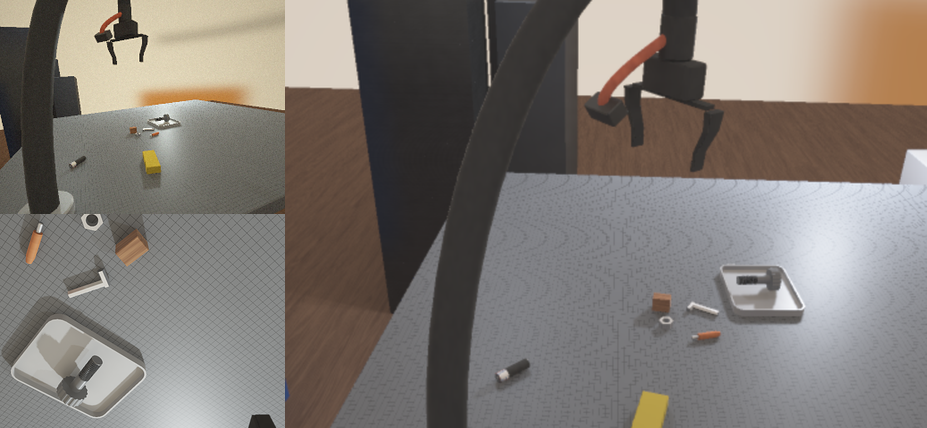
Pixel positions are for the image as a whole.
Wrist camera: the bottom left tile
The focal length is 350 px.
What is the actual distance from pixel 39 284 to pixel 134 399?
0.214 meters

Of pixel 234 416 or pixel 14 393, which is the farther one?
pixel 234 416

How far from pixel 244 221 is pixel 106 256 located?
0.483 ft

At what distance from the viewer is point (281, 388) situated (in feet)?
1.628

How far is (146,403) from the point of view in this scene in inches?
19.61

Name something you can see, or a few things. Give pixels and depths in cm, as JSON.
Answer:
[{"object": "hex key", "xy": [92, 285], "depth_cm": 38.1}, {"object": "bolt", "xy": [75, 386], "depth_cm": 43.3}, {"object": "nut", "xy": [92, 225], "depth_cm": 34.4}, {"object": "plug", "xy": [34, 243], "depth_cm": 34.7}, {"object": "tray", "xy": [68, 357], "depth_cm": 43.9}, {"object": "block", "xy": [131, 247], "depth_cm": 34.2}]

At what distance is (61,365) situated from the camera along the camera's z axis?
0.446 m

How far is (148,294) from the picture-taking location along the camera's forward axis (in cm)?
40.0

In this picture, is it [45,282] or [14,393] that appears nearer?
[45,282]

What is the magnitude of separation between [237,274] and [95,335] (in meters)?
0.180

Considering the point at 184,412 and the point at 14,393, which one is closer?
the point at 14,393

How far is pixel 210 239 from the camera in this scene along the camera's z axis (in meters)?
0.368

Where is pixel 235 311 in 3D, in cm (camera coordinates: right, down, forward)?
(11.1, -1.1, 42.0)

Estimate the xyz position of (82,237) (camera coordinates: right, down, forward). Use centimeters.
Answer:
(-6.2, -8.7, 35.7)

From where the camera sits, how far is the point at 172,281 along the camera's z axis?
0.393 meters

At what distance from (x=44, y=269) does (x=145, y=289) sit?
0.115m

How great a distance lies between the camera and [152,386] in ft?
1.577

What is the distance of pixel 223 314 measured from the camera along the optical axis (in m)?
0.421
